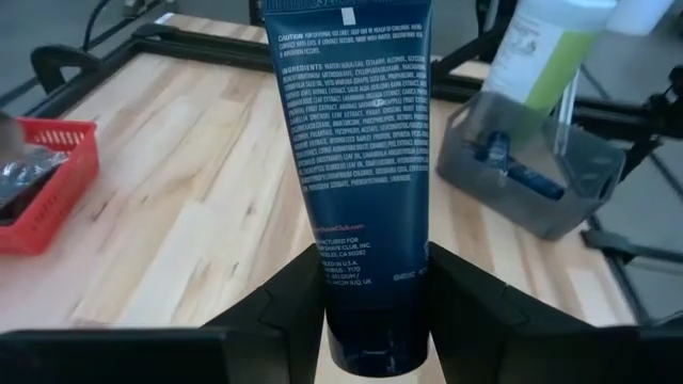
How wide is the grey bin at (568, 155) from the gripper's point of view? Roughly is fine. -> Roughly 19 centimeters.
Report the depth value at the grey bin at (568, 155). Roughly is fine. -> Roughly 48 centimeters.
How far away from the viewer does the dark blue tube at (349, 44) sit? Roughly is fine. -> Roughly 7 centimeters.
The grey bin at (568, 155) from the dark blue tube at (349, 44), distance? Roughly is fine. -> Roughly 51 centimeters.
